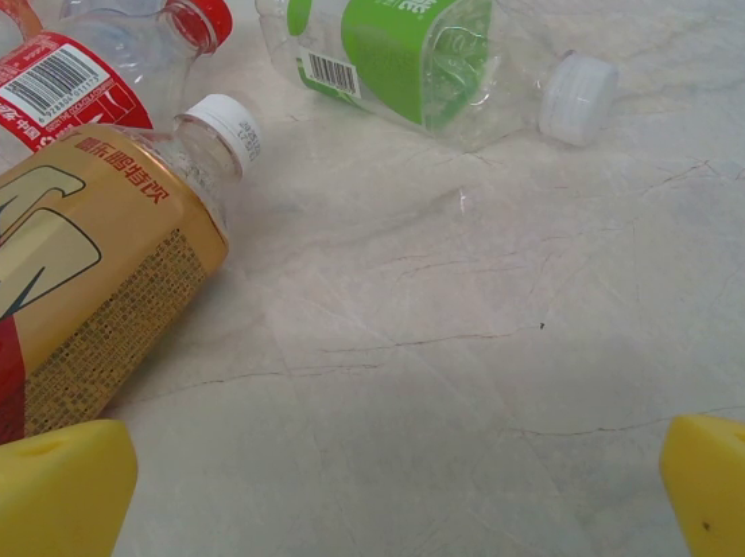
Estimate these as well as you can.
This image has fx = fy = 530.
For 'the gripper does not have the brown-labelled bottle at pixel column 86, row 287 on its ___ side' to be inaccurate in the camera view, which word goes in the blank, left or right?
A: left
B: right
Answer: A: left
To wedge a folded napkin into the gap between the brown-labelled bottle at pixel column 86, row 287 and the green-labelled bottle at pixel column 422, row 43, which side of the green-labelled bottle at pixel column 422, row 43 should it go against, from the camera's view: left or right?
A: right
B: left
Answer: B: left
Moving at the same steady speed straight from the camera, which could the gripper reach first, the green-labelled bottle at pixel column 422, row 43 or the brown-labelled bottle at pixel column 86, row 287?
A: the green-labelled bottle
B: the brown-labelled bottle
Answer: B: the brown-labelled bottle
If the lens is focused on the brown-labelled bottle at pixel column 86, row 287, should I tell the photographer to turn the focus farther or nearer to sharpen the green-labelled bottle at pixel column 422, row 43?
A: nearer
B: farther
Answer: B: farther
